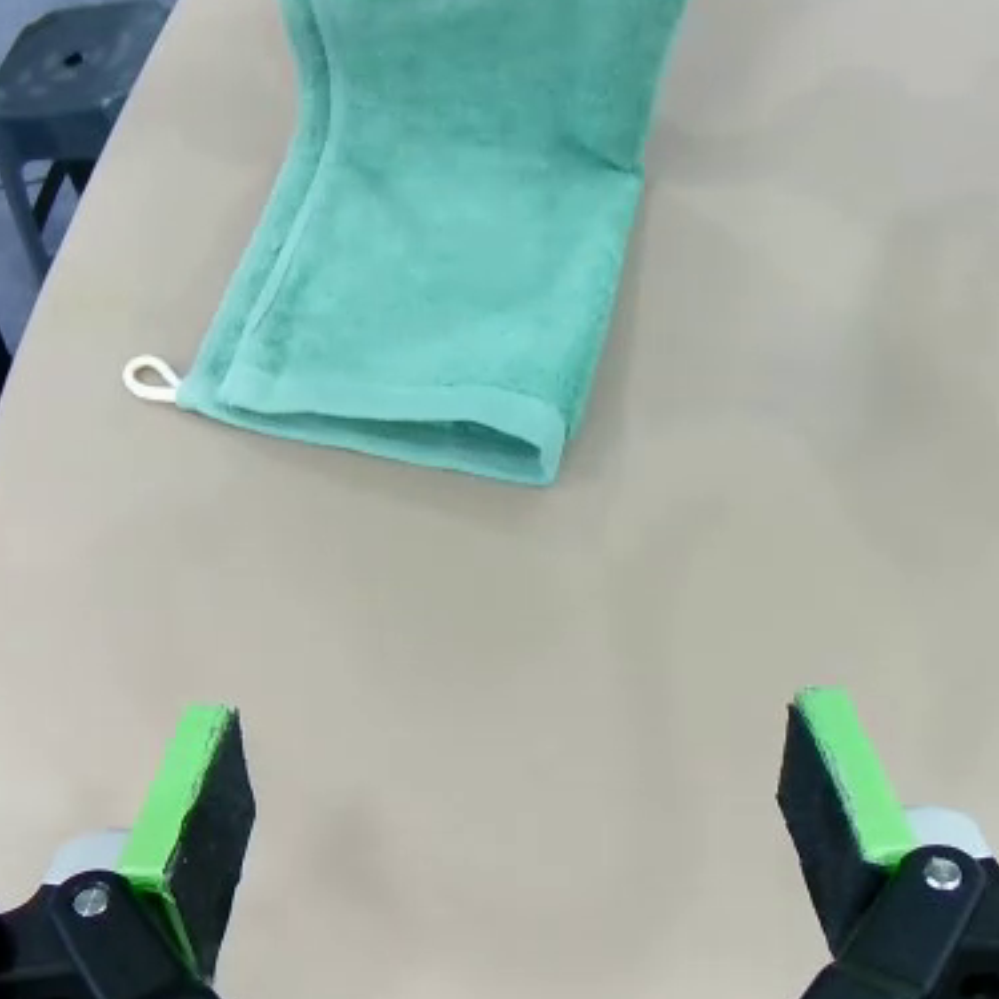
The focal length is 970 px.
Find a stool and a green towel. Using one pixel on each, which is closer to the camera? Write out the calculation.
Stool: at (51, 105), depth ≈ 119.0 cm
Green towel: at (414, 313), depth ≈ 42.9 cm
Compare the depths: 42.9 < 119.0
Answer: green towel
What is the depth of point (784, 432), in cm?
40.5
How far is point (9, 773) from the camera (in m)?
0.330
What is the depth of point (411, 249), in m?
0.444
